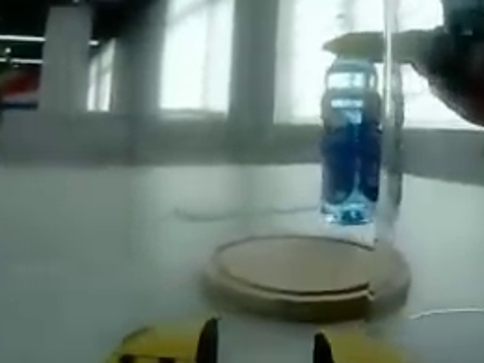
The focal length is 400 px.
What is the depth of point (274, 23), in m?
2.637
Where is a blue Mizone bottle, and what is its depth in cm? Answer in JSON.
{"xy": [352, 116], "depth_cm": 41.1}
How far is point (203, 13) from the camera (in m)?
3.735
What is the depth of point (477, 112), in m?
0.371
